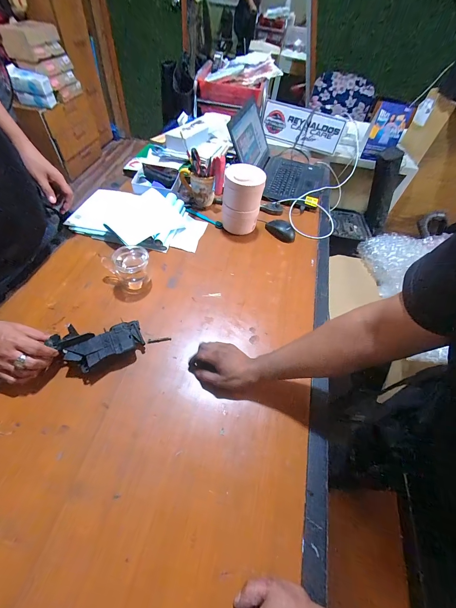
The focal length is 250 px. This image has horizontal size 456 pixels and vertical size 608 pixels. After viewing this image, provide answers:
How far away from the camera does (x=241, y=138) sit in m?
0.895

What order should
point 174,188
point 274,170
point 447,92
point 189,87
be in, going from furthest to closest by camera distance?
1. point 447,92
2. point 189,87
3. point 274,170
4. point 174,188

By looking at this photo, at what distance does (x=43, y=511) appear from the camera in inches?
15.47

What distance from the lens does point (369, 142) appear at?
1.304m

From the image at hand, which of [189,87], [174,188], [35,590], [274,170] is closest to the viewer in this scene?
[35,590]

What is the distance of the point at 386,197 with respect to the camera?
148.3cm

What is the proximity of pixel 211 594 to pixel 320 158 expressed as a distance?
60.31 inches

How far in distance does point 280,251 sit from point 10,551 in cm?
83.8

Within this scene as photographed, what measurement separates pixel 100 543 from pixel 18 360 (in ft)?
1.061

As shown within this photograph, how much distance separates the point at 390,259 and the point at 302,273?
1.243 ft

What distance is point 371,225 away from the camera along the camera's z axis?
155.4 cm

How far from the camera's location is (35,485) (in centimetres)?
41.3

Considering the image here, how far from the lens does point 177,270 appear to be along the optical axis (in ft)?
2.324

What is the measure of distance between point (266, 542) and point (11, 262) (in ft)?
2.689

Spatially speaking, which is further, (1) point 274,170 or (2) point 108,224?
(1) point 274,170

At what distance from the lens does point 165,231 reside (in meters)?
0.794

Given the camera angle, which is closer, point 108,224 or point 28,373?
point 28,373

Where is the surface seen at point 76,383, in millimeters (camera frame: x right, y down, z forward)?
(-302, 159, 506)

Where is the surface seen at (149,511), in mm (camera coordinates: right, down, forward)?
(-123, 325, 396)

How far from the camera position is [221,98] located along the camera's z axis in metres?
1.270

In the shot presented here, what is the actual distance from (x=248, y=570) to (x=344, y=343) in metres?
0.359

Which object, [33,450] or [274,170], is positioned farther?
[274,170]

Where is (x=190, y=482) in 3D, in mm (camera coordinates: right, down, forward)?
(-62, 298, 424)
